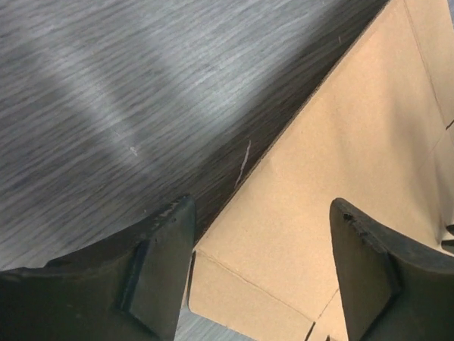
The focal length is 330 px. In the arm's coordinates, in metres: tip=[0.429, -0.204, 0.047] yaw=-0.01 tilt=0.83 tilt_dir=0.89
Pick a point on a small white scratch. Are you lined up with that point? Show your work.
Small white scratch: at (249, 140)
Spot straight below the gripper: (231, 183)
Gap right in the image: about 0.011 m
Gap up in the image: about 0.022 m
Image right, in the arm's axes = (cos(yaw), sin(yaw)) = (cos(-0.01), sin(-0.01)) = (1.000, -0.010)
Image up, in the arm's axes = (-sin(yaw), cos(yaw)) = (0.010, 1.000)
Move = gap right * image right + gap up * image up = 0.011 * (1.000, -0.010) + 0.022 * (0.010, 1.000) = (0.011, 0.022) m
Target = tip + move = (0.429, -0.204) + (0.011, 0.022) = (0.440, -0.182) m
Length of the move = sqrt(0.011^2 + 0.022^2) = 0.025 m
Lined up (within 0.02 m)? 0.025 >= 0.02, so no
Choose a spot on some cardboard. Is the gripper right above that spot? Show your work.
Cardboard: at (364, 149)
Spot straight below the gripper: (231, 183)
Gap right in the image: about 0.100 m
Gap up in the image: about 0.006 m
Image right, in the arm's axes = (cos(yaw), sin(yaw)) = (cos(-0.01), sin(-0.01)) = (1.000, -0.010)
Image up, in the arm's axes = (-sin(yaw), cos(yaw)) = (0.010, 1.000)
Move = gap right * image right + gap up * image up = 0.100 * (1.000, -0.010) + 0.006 * (0.010, 1.000) = (0.100, 0.005) m
Target = tip + move = (0.429, -0.204) + (0.100, 0.005) = (0.529, -0.199) m
Length of the move = sqrt(0.100^2 + 0.005^2) = 0.100 m
Lined up (within 0.02 m)? 0.100 >= 0.02, so no
